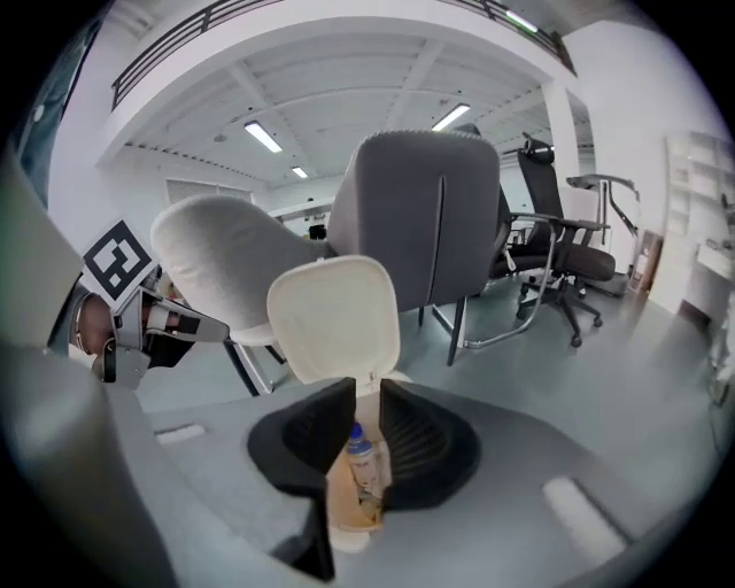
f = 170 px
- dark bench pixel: no dark bench in this image
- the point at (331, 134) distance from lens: 2908 millimetres
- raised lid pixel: (333, 316)
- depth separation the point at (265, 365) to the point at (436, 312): 199 millimetres
